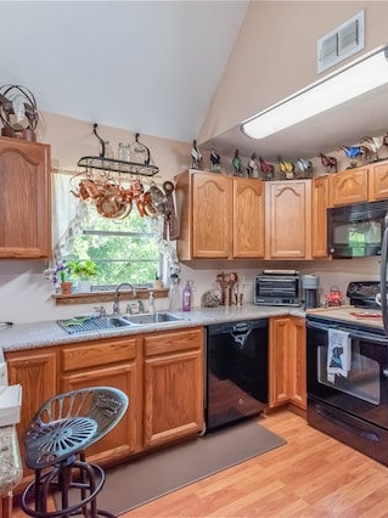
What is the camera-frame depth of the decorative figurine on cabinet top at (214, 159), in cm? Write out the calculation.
Opposite edges: (214, 149), (216, 172)
True size across the view ≈ 21.9 cm
Size in pixels = √((216 - 214)² + (172 - 149)²) = 23 px
Focal length ≈ 330 px
Distance from the camera = focal length · true size / size in pixels = 330 · 21.9 / 23 = 314.2 cm
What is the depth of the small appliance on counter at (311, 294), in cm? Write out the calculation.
Opposite edges: (310, 274), (310, 308)
True size across the view ≈ 33.0 cm
Size in pixels = 308 - 274 = 34 px
Distance from the camera = focal length · true size / size in pixels = 330 · 33.0 / 34 = 320.3 cm
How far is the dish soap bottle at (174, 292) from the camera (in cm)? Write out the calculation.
Opposite edges: (175, 273), (174, 311)
True size across the view ≈ 35.5 cm
Size in pixels = √((175 - 174)² + (311 - 273)²) = 38 px
Distance from the camera = focal length · true size / size in pixels = 330 · 35.5 / 38 = 308.3 cm
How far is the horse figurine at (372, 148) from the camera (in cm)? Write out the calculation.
Opposite edges: (372, 137), (372, 162)
True size across the view ≈ 21.5 cm
Size in pixels = 162 - 137 = 25 px
Distance from the camera = focal length · true size / size in pixels = 330 · 21.5 / 25 = 283.8 cm
